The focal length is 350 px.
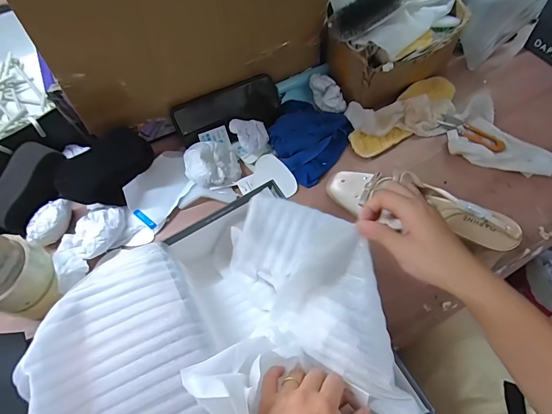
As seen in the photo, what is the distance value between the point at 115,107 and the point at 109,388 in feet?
1.177

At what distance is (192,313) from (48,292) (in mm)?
220

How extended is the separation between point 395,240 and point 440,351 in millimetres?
264

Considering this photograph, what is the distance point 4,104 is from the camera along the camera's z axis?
66.6 cm

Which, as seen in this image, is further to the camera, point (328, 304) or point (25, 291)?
point (25, 291)

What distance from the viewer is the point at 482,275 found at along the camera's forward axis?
29.0 centimetres

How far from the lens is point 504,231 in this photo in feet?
1.280

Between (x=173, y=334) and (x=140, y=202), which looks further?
(x=140, y=202)

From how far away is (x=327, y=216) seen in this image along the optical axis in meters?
0.371

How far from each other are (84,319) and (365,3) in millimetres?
514

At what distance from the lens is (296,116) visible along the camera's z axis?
0.565 m

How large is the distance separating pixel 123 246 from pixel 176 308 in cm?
19.6

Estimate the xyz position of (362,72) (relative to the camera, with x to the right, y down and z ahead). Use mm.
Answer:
(129, -199, 514)

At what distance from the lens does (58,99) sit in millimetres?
474

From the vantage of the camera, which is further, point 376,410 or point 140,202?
point 140,202

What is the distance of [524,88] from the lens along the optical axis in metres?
0.562

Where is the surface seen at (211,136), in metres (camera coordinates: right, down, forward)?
(-0.102, -0.112, 0.567)

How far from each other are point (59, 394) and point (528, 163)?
632 mm

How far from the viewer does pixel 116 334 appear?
1.166 feet

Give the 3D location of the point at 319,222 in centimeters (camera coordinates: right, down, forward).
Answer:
(4.7, 1.6, 37.1)

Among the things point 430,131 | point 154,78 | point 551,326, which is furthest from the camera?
point 430,131

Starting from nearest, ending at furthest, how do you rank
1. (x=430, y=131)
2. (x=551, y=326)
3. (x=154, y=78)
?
(x=551, y=326) → (x=154, y=78) → (x=430, y=131)

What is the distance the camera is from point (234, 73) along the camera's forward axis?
53.1cm
